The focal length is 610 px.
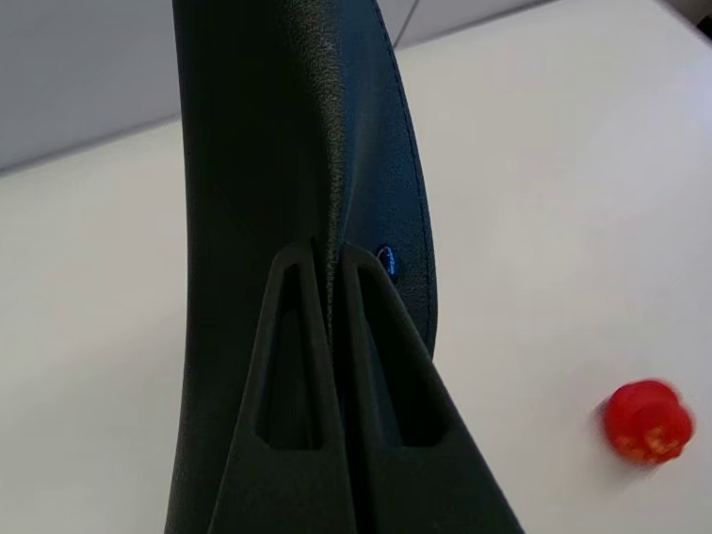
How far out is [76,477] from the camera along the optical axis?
264mm

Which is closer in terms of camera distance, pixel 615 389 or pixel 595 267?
pixel 615 389

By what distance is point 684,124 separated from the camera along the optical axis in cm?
59.4

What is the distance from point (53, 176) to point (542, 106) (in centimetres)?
39.9

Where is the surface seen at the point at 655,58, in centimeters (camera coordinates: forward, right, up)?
(64.5, 29.4, 20.6)

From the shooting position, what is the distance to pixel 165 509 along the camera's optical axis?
271mm

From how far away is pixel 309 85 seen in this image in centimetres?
11.8

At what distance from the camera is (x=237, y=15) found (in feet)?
0.395

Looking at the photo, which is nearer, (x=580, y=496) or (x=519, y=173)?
(x=580, y=496)

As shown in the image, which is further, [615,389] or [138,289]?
[615,389]

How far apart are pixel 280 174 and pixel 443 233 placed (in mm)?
310

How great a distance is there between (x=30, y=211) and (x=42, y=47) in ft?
0.296

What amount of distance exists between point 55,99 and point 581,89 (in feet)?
1.469

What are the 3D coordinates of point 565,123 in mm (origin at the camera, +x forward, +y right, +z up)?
(538, 174, 120)

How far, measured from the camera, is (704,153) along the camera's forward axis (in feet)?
1.901

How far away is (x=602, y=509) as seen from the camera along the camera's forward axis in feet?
1.152

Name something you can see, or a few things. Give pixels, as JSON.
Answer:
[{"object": "small stud", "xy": [386, 258]}]

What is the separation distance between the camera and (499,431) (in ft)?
1.165
